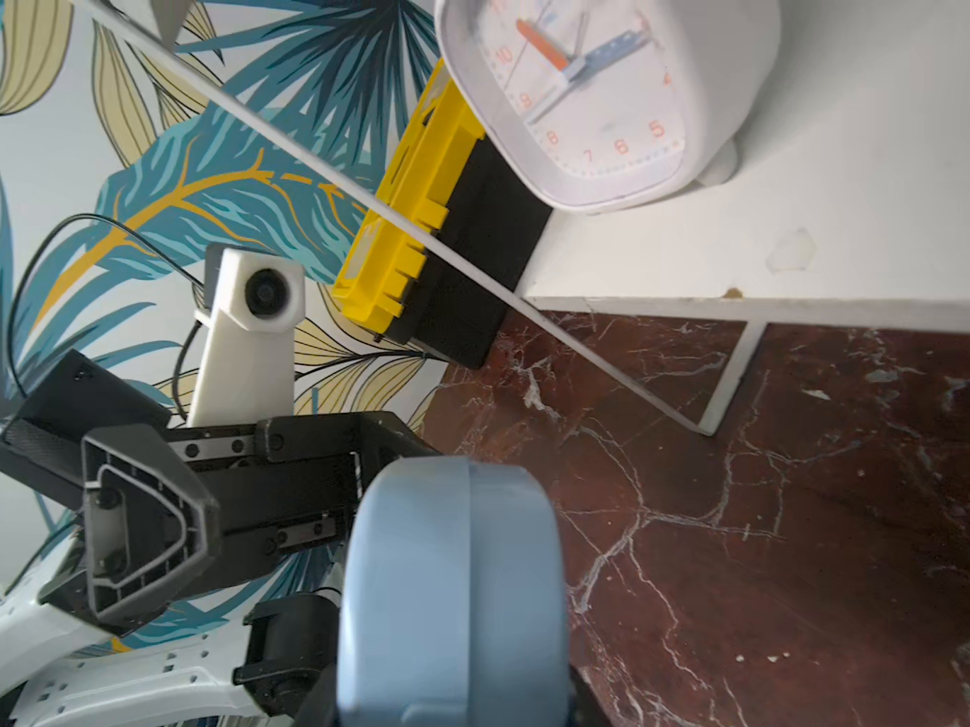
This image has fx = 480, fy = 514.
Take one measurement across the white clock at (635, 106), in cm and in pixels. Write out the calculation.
Real span ≈ 9.8 cm
Edges: (471, 106), (750, 106)
Apparent span = 750 - 471 = 279 px
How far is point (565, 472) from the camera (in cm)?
40.0
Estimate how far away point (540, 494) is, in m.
0.10
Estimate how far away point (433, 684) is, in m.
0.08
